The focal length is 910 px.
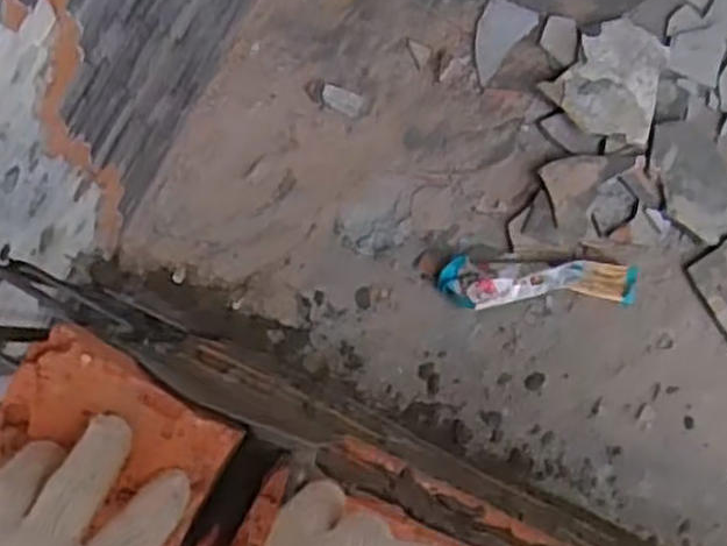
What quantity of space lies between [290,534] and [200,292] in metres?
0.721

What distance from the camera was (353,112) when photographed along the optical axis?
1081mm

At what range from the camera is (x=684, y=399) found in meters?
1.077

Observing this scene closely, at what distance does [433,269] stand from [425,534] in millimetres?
643

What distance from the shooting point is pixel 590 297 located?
3.482 ft

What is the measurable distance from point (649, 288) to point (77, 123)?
2.213ft

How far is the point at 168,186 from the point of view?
105.9 centimetres

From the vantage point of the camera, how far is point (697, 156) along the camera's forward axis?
108.0 cm

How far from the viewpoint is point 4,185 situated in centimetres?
74.0

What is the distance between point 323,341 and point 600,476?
366 millimetres

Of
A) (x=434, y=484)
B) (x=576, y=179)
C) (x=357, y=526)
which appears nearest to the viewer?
(x=357, y=526)

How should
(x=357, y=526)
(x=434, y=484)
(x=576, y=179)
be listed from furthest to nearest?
(x=576, y=179) → (x=434, y=484) → (x=357, y=526)

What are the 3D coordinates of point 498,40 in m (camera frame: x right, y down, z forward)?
(0.163, -0.281, 1.087)

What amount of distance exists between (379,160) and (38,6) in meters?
0.502

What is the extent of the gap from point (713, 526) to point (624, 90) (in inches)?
20.91

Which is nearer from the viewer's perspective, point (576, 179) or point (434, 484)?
point (434, 484)

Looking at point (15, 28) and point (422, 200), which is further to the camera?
point (422, 200)

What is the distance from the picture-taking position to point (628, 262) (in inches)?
42.41

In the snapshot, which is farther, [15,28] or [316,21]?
[316,21]

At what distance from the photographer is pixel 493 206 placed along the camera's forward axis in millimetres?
1088

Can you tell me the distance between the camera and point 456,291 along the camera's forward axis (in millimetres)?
1042

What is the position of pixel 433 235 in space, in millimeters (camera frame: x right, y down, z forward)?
(84, -45, 1084)

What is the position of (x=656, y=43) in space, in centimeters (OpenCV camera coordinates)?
(35.8, -28.1, 108.7)
